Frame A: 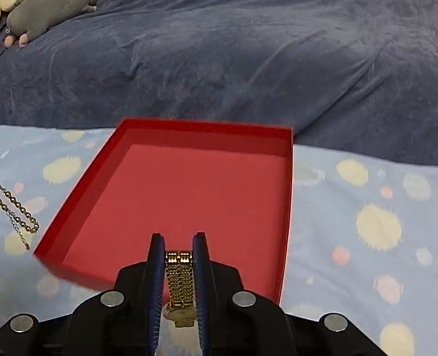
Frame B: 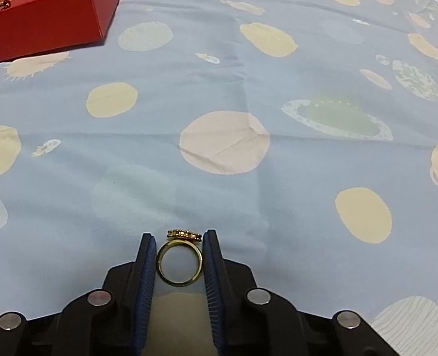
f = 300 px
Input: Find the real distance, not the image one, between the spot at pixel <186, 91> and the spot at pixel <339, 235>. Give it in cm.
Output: It's about 12.3 cm.
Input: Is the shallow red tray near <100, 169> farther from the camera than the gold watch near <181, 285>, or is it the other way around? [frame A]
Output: It would be the shallow red tray.
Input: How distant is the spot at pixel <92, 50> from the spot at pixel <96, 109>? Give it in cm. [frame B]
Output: The distance is about 7.4 cm.
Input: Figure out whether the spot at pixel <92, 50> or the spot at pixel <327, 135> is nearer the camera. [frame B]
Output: Closer: the spot at pixel <327, 135>
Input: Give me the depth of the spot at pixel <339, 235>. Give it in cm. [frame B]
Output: Its depth is about 13.3 cm.
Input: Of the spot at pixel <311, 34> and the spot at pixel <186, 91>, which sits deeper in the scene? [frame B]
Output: The spot at pixel <311, 34> is the more distant one.
